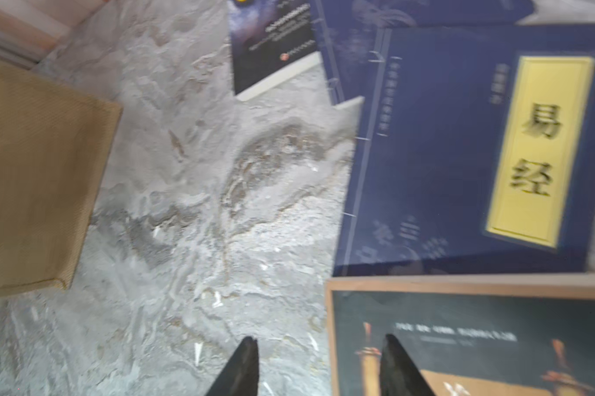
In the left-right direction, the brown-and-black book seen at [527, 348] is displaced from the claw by 10 cm to the right.
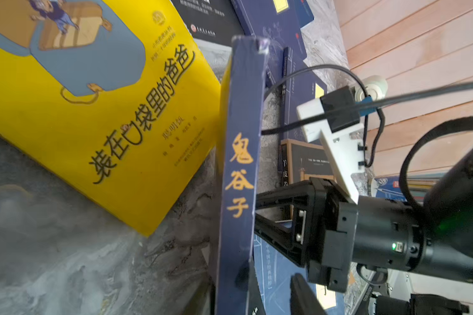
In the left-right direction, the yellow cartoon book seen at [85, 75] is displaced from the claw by 11 cm to the left.
